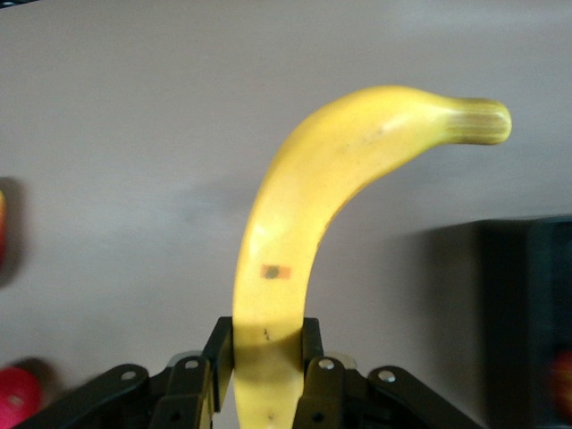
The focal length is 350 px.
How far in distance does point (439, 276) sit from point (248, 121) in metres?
0.25

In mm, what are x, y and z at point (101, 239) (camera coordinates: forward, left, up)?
(358, 195, -23)

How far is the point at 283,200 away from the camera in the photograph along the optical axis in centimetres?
13.1

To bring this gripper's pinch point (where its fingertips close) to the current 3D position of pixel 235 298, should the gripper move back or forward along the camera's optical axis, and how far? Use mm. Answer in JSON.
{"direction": "back", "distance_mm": 22}

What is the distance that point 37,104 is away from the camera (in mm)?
352

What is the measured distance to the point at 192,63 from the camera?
1.132ft

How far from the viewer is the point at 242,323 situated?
140 mm

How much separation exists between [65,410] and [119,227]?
0.955ft

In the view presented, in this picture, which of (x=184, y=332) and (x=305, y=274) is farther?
(x=184, y=332)

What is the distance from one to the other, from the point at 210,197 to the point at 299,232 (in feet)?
0.78

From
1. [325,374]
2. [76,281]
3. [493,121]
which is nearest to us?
[325,374]

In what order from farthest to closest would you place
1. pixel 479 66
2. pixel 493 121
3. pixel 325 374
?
1. pixel 479 66
2. pixel 493 121
3. pixel 325 374

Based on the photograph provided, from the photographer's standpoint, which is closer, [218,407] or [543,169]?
[218,407]

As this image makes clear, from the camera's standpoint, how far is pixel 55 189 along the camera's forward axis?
0.36 m

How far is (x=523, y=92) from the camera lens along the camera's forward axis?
0.34 meters

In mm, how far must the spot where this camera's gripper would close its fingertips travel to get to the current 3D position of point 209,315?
213

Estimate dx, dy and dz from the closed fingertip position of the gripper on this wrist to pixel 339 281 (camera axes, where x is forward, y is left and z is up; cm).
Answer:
(19.0, -6.2, -0.3)

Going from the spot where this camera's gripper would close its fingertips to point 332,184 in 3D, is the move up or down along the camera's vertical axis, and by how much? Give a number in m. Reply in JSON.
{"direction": "up", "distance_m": 0.075}

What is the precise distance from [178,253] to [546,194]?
1.233ft

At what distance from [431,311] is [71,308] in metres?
0.38

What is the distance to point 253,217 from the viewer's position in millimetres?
137

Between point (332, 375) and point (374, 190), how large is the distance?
0.26 metres

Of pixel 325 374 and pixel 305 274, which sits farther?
pixel 305 274

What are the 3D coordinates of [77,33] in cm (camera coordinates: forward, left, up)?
(34.7, 21.4, 18.7)

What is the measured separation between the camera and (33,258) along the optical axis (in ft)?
1.19

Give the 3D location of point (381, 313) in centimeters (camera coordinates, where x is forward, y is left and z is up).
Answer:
(35.5, -9.5, -9.8)

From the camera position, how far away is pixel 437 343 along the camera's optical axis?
35.6 centimetres
